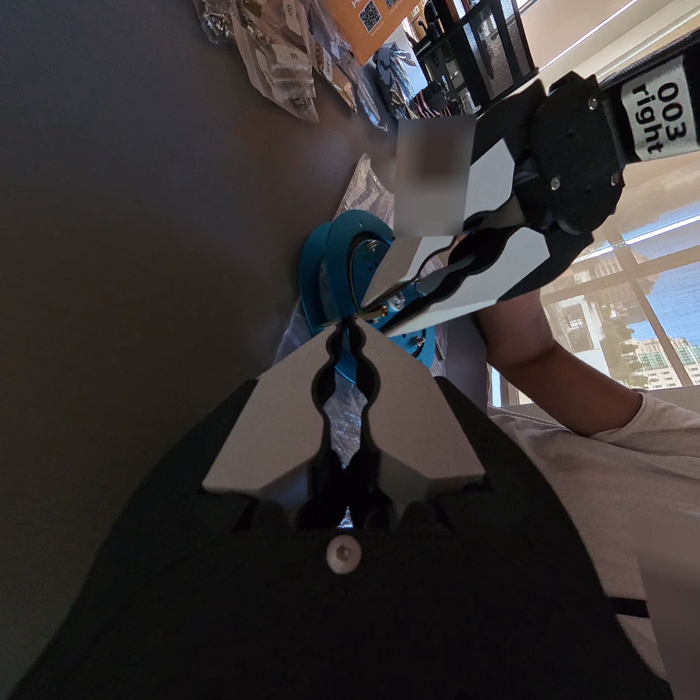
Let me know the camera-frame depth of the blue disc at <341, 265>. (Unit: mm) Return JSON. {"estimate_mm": 159}
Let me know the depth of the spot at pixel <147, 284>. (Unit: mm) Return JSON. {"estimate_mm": 109}
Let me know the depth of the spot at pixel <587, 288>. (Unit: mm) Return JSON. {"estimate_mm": 2436}
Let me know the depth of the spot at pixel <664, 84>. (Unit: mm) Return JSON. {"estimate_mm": 125}
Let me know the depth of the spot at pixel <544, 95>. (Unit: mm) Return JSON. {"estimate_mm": 141}
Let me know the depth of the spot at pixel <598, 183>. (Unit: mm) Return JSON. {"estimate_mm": 156}
